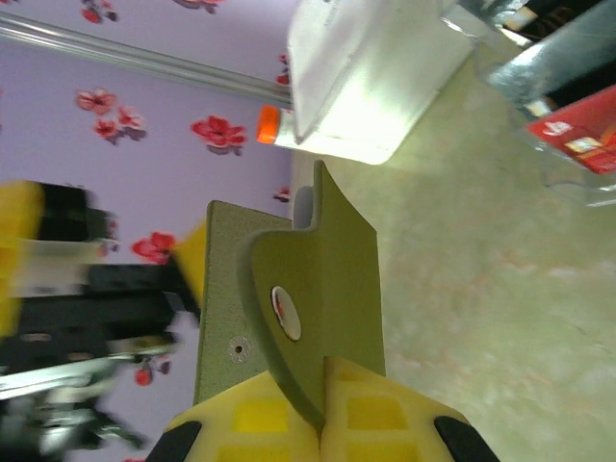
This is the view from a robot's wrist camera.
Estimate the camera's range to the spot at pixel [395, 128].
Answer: The spot at pixel [395, 128] sits about 360mm away.
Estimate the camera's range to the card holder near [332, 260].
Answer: The card holder near [332, 260] sits about 118mm away.
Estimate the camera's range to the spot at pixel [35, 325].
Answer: The spot at pixel [35, 325] sits about 186mm away.
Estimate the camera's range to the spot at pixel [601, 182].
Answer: The spot at pixel [601, 182] sits about 193mm away.
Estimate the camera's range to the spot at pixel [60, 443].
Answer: The spot at pixel [60, 443] sits about 219mm away.
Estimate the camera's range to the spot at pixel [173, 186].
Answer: The spot at pixel [173, 186] sits about 754mm away.
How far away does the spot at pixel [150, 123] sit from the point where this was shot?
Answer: Maybe 760mm.
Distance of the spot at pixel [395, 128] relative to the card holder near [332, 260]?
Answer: Around 276mm, point to point.
